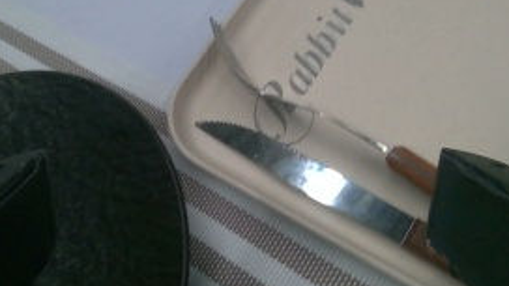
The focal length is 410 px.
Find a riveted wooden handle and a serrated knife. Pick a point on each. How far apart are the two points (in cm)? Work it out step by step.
Riveted wooden handle: at (407, 163), depth ≈ 17.2 cm
Serrated knife: at (307, 174), depth ≈ 18.6 cm
Offset in the image plane ≈ 3.9 cm
Depth offset = 18.6 - 17.2 = 1.4 cm
Total distance = sqrt(offset in the image plane^2 + depth offset^2) = sqrt(3.9^2 + 1.4^2) = 4.1 cm
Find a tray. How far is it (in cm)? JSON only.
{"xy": [412, 23], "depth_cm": 20.8}
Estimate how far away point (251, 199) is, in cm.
19.0
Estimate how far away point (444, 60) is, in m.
0.195
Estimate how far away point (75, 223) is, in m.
0.194
